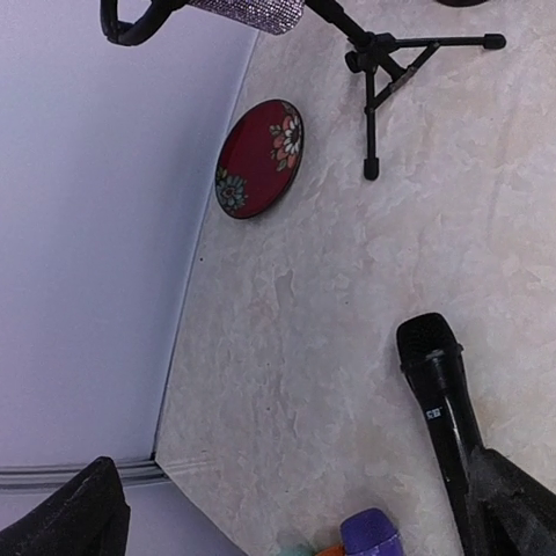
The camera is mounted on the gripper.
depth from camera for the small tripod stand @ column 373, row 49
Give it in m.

Estimated at 0.32m.

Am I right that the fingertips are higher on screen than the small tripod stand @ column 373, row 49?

No.

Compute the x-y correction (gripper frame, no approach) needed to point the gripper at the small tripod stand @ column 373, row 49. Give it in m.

Move the gripper 0.07m right and 0.13m up.

